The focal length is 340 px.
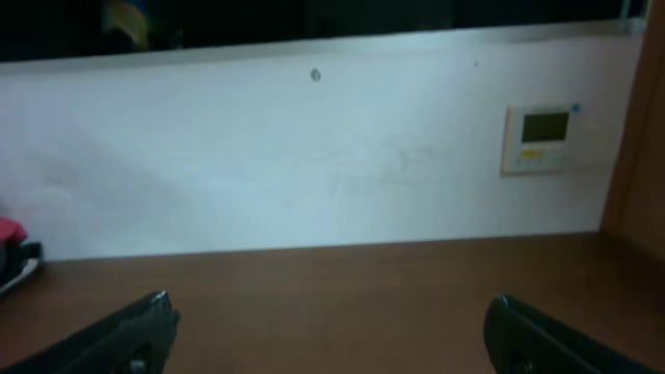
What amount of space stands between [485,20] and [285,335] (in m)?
0.624

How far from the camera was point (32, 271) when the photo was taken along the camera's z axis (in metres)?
0.641

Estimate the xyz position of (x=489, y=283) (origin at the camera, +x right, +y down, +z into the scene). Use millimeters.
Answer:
(260, 157, 543)

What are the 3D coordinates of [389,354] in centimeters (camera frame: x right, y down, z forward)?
(7.4, 21.1, 41.9)

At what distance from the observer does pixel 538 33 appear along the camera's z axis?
22.55 inches

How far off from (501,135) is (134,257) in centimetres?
76.5

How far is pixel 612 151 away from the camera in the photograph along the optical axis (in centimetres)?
62.2

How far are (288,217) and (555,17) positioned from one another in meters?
0.617

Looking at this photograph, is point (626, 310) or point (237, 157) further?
point (237, 157)

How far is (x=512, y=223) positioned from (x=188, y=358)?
62.0 cm

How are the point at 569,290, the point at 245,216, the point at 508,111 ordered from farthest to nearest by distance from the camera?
1. the point at 245,216
2. the point at 508,111
3. the point at 569,290

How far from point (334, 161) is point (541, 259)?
41.2cm

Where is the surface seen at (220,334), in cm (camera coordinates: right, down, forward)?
(-15.3, 20.8, 47.1)

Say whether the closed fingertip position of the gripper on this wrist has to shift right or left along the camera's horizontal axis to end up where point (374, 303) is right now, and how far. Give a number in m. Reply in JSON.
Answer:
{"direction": "right", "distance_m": 0.069}

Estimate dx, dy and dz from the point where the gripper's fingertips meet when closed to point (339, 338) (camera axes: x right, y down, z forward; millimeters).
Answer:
(13, 169, 356)

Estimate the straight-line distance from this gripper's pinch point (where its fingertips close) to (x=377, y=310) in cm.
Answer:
43.5

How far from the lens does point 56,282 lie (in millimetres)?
625

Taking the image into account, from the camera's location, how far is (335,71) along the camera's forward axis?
58.5cm

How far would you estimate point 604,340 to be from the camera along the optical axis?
1.370ft

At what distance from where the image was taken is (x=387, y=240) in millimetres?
691

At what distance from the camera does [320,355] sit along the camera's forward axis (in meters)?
0.424

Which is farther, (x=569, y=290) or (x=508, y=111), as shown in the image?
(x=508, y=111)

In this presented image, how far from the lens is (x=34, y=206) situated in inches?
26.01

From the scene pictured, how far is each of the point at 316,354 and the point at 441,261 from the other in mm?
298

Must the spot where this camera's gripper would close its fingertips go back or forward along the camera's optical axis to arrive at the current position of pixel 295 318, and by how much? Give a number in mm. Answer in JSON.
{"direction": "forward", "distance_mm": 397}

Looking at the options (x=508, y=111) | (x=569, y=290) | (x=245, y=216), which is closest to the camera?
(x=569, y=290)

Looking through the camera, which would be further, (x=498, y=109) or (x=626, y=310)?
(x=498, y=109)
